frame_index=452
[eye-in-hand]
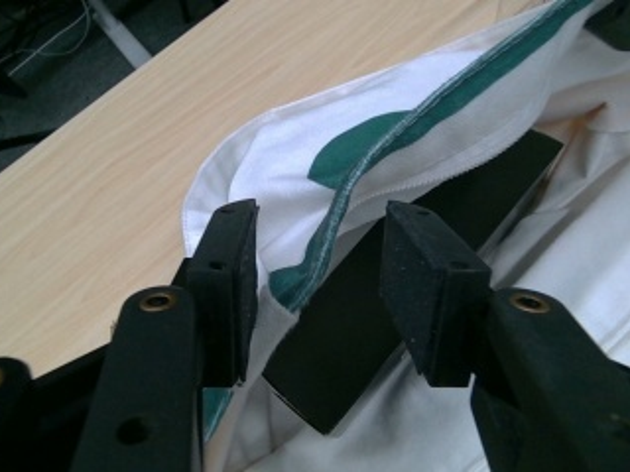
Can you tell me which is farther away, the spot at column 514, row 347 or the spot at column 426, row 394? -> spot at column 426, row 394
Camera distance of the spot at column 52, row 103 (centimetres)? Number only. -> 142.8
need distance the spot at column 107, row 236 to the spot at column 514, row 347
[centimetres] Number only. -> 32.3
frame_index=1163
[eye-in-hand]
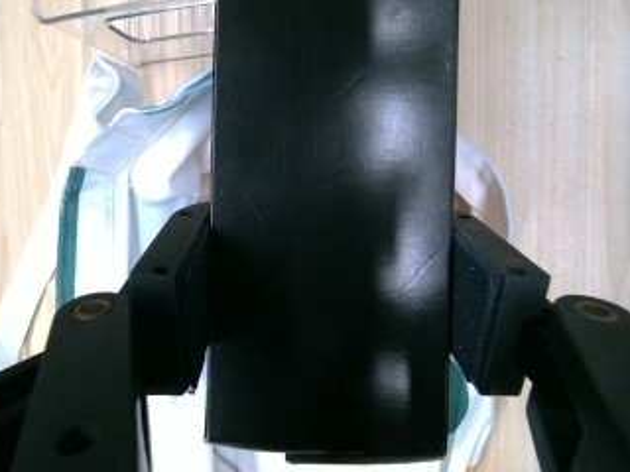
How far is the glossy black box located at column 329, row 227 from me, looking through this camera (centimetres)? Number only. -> 9.3
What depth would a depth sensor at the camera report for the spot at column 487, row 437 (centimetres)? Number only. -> 25.3
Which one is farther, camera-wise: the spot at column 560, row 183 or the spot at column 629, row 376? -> spot at column 560, row 183
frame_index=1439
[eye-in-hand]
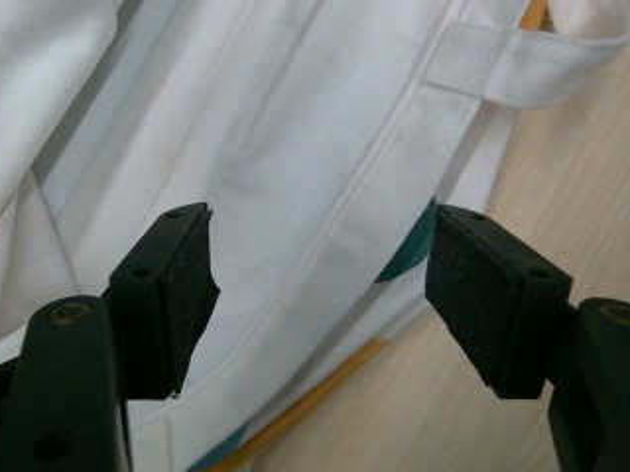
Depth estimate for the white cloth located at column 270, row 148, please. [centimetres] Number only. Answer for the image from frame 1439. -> 16.8
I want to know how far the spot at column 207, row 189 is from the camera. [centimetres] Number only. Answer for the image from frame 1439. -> 17.7
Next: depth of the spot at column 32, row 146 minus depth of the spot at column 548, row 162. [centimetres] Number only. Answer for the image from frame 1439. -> -3.4
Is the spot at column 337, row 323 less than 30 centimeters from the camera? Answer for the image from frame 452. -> yes
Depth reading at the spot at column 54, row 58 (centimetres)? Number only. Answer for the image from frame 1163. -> 30.8
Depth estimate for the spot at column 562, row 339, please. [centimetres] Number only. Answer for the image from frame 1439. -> 7.6
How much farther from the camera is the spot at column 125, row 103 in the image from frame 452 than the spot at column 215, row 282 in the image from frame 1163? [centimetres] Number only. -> 29.6
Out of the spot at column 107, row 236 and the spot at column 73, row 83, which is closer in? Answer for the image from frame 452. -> spot at column 107, row 236
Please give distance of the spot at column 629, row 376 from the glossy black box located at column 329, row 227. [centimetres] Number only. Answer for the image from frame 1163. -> 5.5
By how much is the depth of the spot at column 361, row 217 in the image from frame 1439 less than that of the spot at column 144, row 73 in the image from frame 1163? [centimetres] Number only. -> 13.0
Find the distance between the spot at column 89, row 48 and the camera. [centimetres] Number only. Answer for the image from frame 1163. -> 30.1
